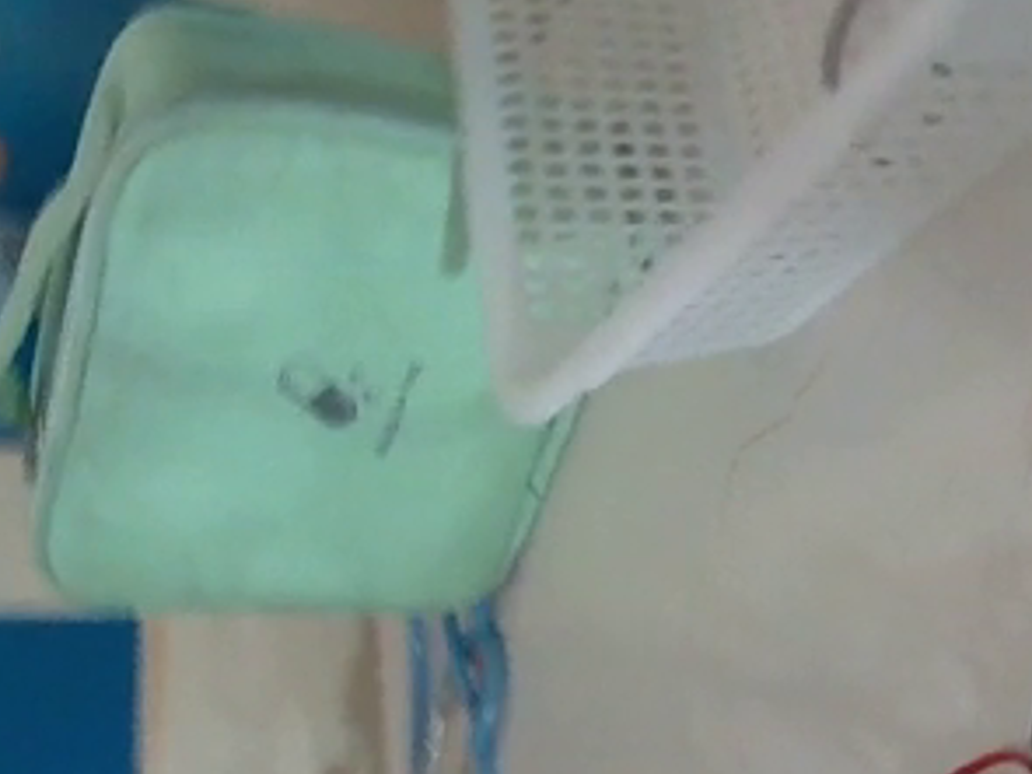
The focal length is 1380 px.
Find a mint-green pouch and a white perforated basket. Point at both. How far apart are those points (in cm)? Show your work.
Mint-green pouch: at (260, 404), depth: about 57.4 cm
White perforated basket: at (757, 29), depth: about 54.0 cm
Offset in the image plane: about 25.3 cm
Depth offset = 57.4 - 54.0 = 3.4 cm
Total distance = sqrt(offset in the image plane^2 + depth offset^2) = sqrt(25.3^2 + 3.4^2) = 25.5 cm
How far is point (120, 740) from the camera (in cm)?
82.0
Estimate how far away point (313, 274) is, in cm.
54.5
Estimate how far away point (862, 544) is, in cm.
46.6
